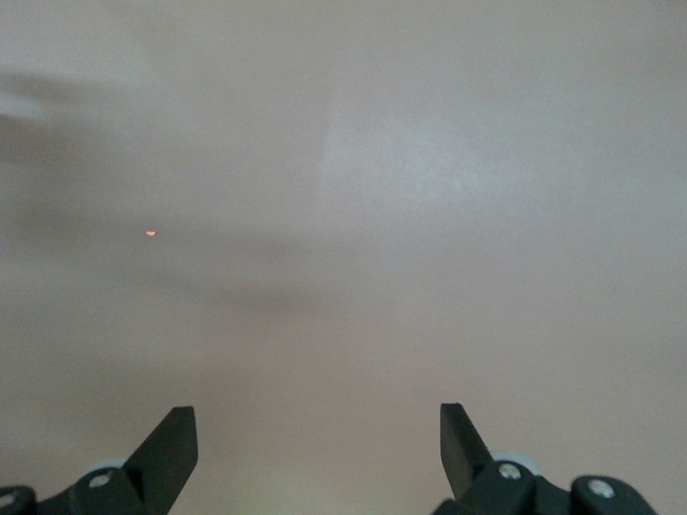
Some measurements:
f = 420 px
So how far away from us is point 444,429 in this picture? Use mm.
Around 143 millimetres.
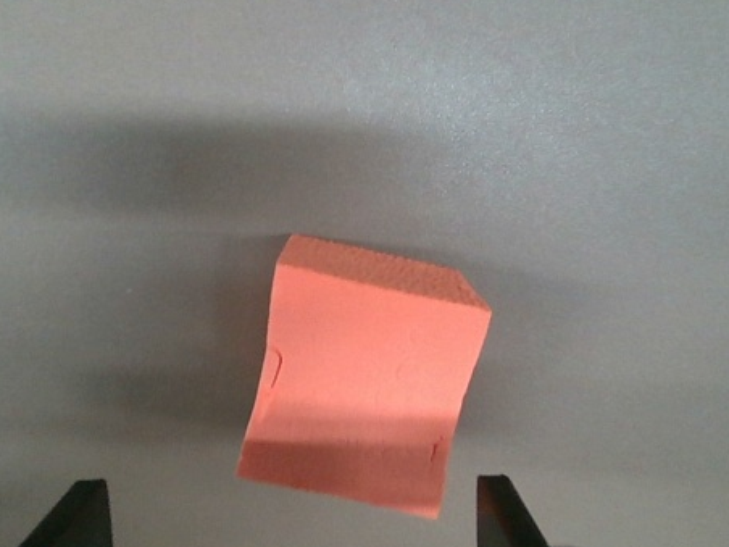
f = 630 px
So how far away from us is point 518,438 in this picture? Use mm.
Around 241 millimetres.
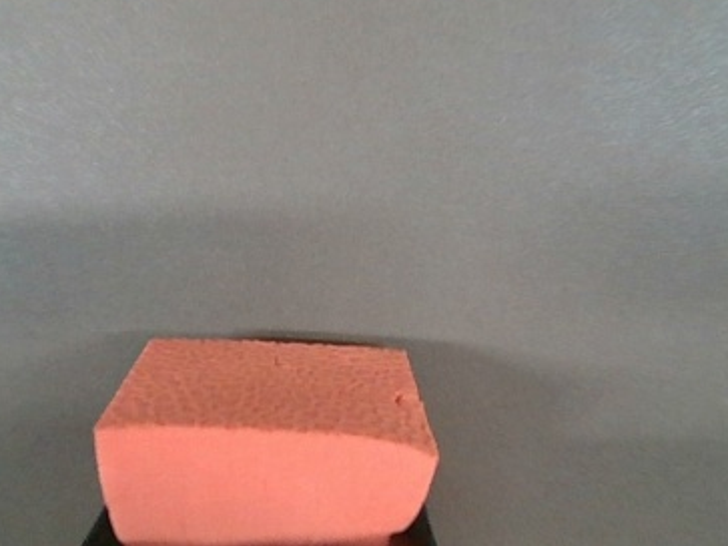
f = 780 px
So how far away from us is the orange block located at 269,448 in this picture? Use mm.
Around 124 millimetres.
